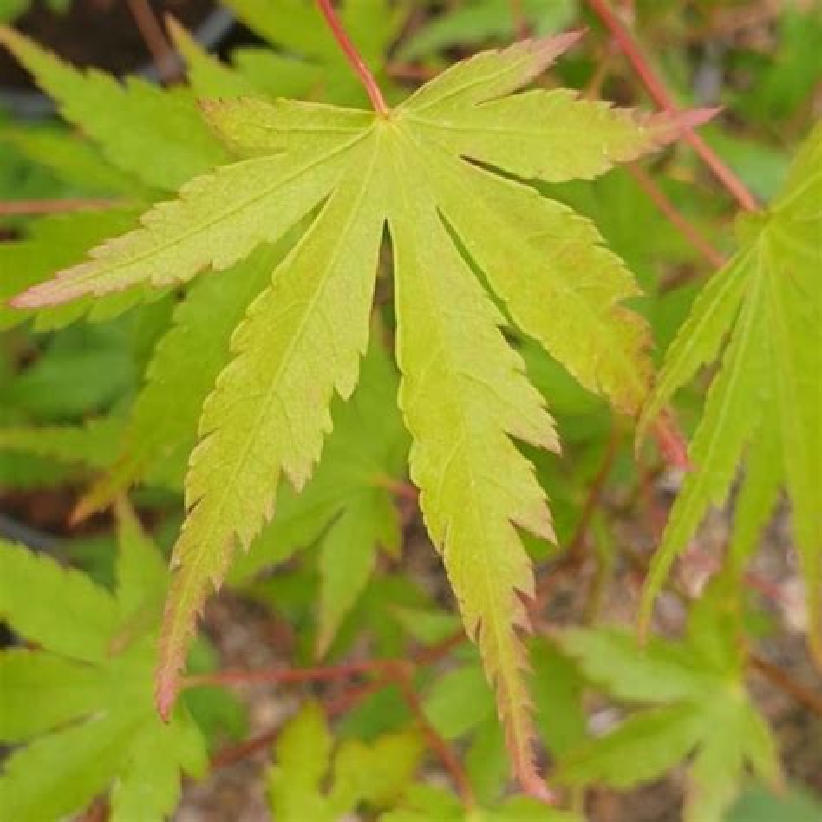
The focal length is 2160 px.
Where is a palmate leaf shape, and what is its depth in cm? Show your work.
Location: (430, 314)
Edges: (165, 710), (482, 54)
Apparent size = √((482 − 165)² + (710 − 54)²) = 729 px
Physical size ≈ 7.5 cm
Distance = focal length × physical size / apparent size = 2160 × 7.5 / 729 = 22.2 cm
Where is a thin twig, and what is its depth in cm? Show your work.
Location: (292, 673)
Edges: (181, 684), (408, 663)
Apparent size = √((408 − 181)² + (684 − 663)²) = 228 px
Physical size ≈ 3.0 cm
Distance = focal length × physical size / apparent size = 2160 × 3.0 / 228 = 28.4 cm
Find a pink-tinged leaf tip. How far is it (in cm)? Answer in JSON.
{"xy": [45, 295], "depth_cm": 21.1}
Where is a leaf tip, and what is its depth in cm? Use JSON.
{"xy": [680, 122], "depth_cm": 22.0}
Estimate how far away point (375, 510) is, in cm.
29.6
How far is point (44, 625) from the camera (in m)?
0.269
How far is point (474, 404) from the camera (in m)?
0.220
